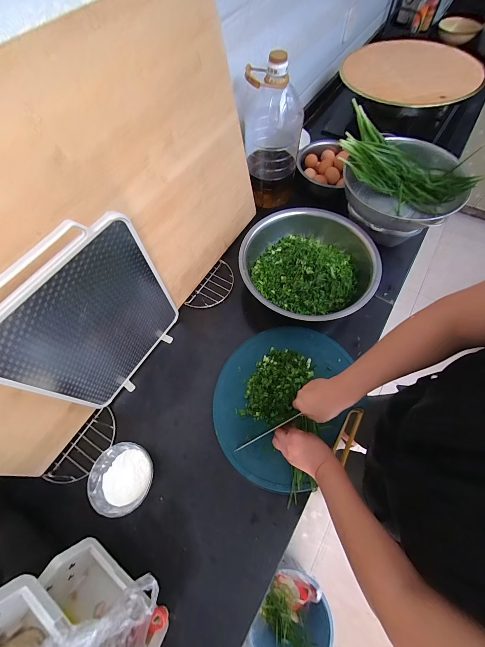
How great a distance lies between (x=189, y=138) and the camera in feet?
1.791

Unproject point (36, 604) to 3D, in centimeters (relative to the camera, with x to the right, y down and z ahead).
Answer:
(-24.6, 33.5, 31.0)

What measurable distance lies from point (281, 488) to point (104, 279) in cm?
51.1

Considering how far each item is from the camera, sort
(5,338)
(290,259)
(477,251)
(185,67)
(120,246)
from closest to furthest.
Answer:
(5,338), (120,246), (185,67), (290,259), (477,251)

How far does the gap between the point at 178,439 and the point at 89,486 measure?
17.8cm

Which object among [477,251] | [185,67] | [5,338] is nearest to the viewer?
[5,338]

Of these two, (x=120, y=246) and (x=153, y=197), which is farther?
(x=153, y=197)

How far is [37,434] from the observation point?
0.499m

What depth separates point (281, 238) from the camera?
0.768m

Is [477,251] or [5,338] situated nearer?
[5,338]

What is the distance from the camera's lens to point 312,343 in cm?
64.7

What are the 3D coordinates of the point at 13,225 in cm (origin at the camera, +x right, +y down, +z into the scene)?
(-31.0, -13.3, 35.2)

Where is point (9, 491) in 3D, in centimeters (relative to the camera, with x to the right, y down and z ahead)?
(-47.3, 34.1, 52.7)

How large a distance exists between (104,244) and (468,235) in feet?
7.069

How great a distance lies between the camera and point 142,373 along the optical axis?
64.2 cm

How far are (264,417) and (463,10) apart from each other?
209.2cm

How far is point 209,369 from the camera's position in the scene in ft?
2.190

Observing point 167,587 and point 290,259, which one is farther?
point 290,259

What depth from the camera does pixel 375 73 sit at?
84.5 centimetres

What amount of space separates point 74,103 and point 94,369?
0.430 m

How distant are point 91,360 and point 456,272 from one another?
80.00 inches

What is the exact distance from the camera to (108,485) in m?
0.526

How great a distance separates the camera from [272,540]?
19.16 inches
